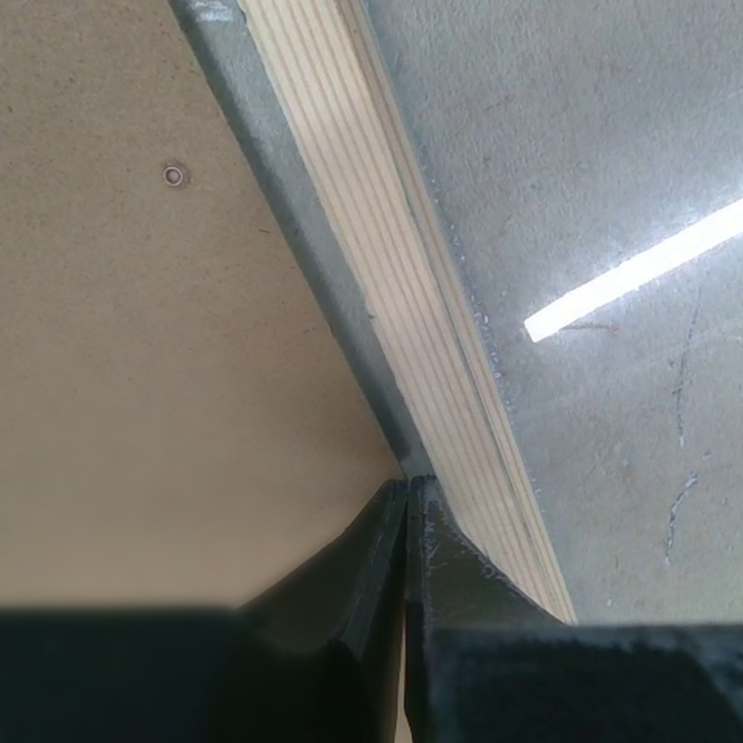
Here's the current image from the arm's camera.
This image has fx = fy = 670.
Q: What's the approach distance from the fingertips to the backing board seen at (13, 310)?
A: Approximately 1.8 cm
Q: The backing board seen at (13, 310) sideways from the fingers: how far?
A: Left by 7.9 cm
